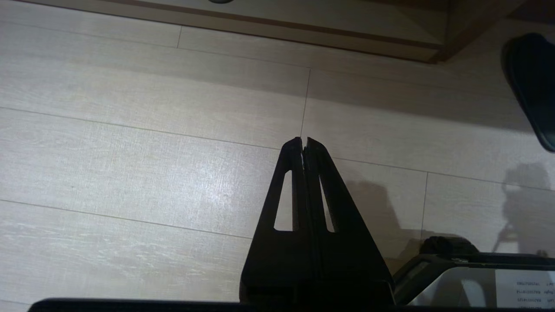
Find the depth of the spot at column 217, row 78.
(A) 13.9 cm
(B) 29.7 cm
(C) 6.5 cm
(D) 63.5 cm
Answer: (D) 63.5 cm
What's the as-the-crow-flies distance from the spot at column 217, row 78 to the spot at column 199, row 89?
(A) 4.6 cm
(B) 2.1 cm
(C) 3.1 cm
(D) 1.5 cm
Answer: (A) 4.6 cm
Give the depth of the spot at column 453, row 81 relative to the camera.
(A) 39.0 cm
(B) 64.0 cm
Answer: (B) 64.0 cm
